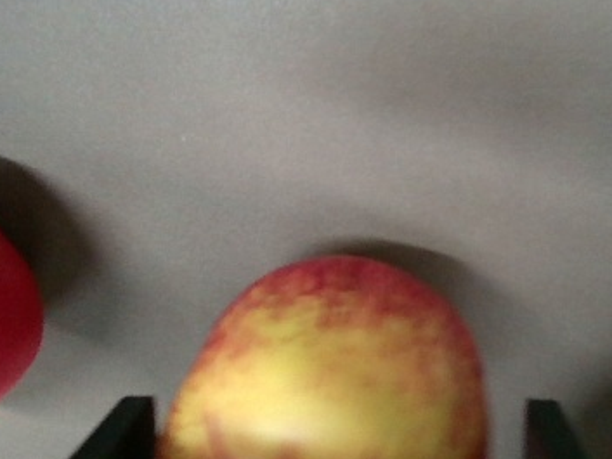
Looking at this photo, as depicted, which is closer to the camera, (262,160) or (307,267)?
(307,267)

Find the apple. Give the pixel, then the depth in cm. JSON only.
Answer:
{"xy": [326, 428], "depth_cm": 11.8}

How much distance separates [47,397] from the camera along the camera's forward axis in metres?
0.215

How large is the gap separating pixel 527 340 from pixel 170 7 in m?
0.123

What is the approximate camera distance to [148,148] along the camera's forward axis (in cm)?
17.9

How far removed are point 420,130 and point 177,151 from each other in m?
0.063

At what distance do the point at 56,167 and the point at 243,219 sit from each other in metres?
0.052

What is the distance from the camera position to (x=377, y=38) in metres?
0.155

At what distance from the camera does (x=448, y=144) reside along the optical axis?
6.26 inches

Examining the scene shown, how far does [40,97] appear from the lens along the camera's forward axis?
18.1 centimetres

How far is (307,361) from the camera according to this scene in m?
0.122

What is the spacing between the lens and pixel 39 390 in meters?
0.215

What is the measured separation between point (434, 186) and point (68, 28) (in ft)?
0.328

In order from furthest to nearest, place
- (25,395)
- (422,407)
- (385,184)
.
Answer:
(25,395) → (385,184) → (422,407)

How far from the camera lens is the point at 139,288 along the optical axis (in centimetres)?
19.4

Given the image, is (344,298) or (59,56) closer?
(344,298)

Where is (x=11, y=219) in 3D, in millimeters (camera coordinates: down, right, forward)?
(-3, -80, 194)

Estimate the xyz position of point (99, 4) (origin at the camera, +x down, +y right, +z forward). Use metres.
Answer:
(-0.056, -0.051, 0.169)
